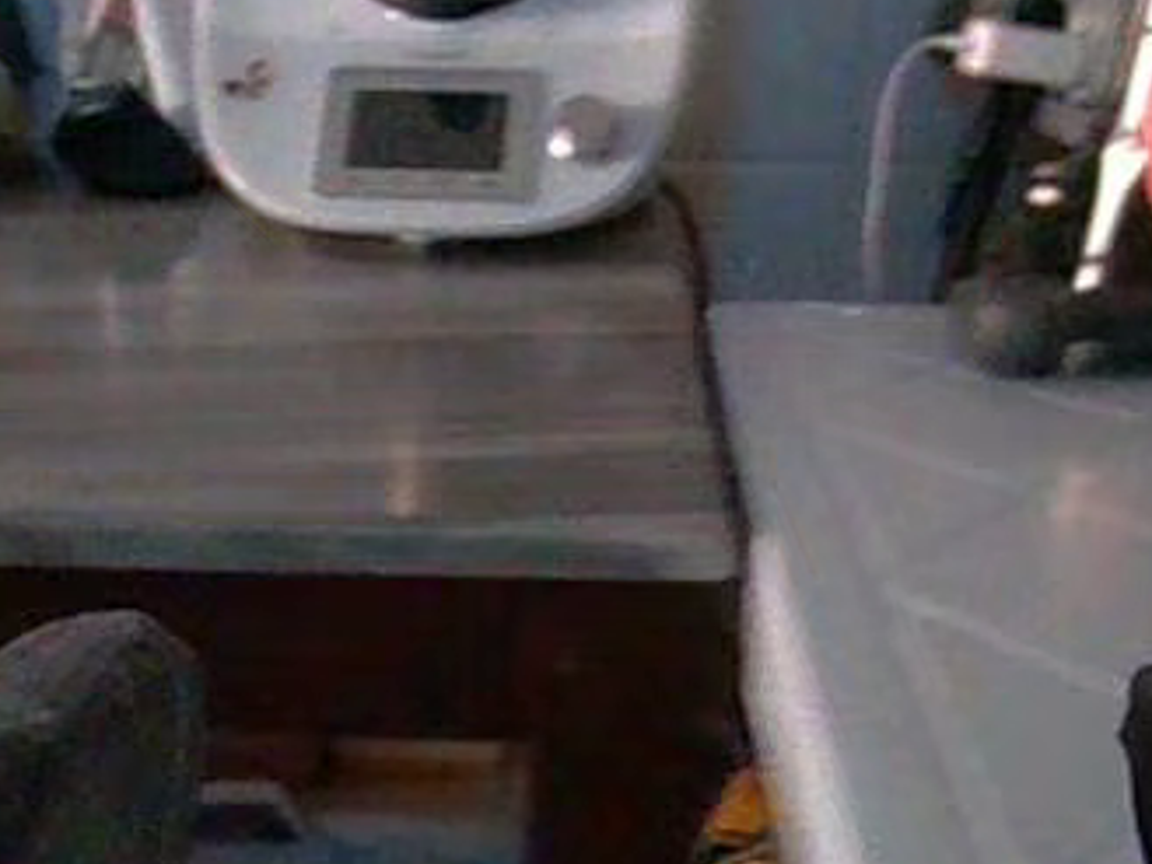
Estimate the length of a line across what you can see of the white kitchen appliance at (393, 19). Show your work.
True size ≈ 28.2 cm
Edge pixels: (197, 19), (695, 19)
Apparent size = 695 − 197 = 498 px
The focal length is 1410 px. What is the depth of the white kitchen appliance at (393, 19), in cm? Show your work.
Depth = focal length × true size ÷ apparent size = 1410 × 28.2 ÷ 498 = 79.8 cm
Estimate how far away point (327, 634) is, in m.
0.451
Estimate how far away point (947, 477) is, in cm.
47.4
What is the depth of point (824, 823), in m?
0.285
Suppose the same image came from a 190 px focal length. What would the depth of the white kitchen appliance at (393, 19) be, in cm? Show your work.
Depth = focal length × true size ÷ apparent size = 190 × 28.2 ÷ 498 = 10.8 cm
